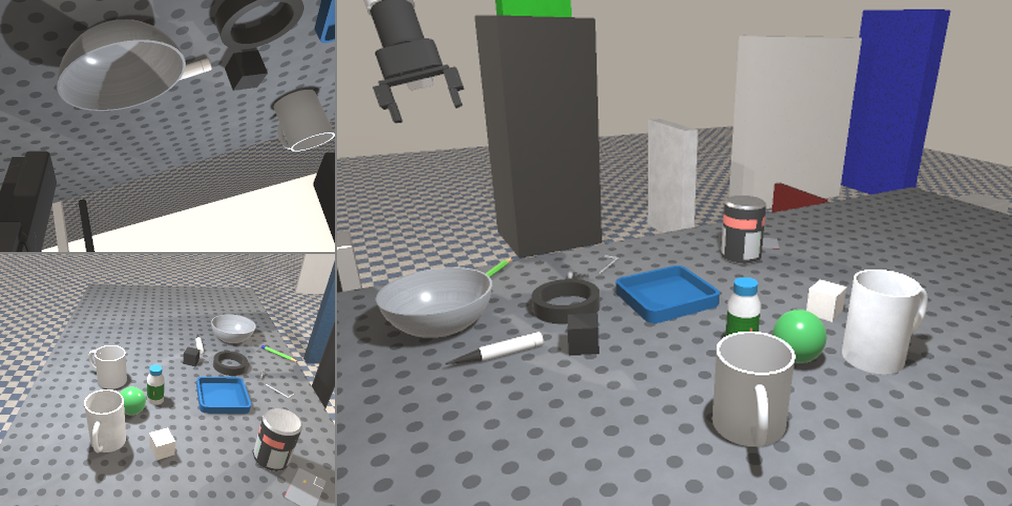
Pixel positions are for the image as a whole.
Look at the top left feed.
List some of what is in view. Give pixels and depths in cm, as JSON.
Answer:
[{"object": "bowl", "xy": [118, 66], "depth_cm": 51.8}, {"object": "cube", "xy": [245, 70], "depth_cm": 57.3}]

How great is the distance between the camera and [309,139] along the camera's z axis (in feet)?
2.656

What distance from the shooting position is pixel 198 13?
1.568ft

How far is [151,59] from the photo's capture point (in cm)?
50.8

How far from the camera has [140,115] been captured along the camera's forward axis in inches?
27.26

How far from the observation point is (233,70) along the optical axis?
59.0cm

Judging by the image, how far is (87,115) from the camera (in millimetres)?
643

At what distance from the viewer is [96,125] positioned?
683mm

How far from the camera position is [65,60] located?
0.414 metres
